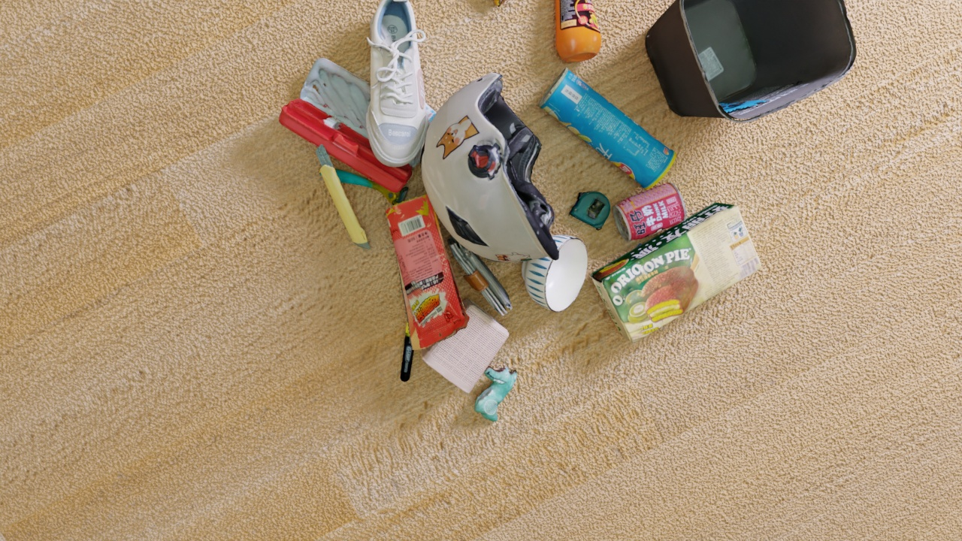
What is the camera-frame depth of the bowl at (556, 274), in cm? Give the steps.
Edge pixels: (554, 235), (554, 311)
Actual size across the line of sight ≈ 11.6 cm
Size in the image = 311 − 235 = 76 px
Focal length ≈ 690 px
Depth = focal length × actual size ÷ size in the image = 690 × 11.6 ÷ 76 = 105.3 cm
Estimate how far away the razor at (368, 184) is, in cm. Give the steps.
Edge pixels: (335, 173), (407, 193)
Actual size across the line of sight ≈ 11.2 cm
Size in the image = √((407 − 335)² + (193 − 173)²) = 75 px
Depth = focal length × actual size ÷ size in the image = 690 × 11.2 ÷ 75 = 103.0 cm
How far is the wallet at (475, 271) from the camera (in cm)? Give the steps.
Edge pixels: (448, 238), (508, 310)
Actual size across the line of sight ≈ 14.0 cm
Size in the image = √((508 − 448)² + (310 − 238)²) = 94 px
Depth = focal length × actual size ÷ size in the image = 690 × 14.0 ÷ 94 = 102.8 cm
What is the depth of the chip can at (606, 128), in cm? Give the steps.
Edge pixels: (551, 85), (664, 174)
Actual size across the line of sight ≈ 21.5 cm
Size in the image = √((664 − 551)² + (174 − 85)²) = 144 px
Depth = focal length × actual size ÷ size in the image = 690 × 21.5 ÷ 144 = 103.0 cm
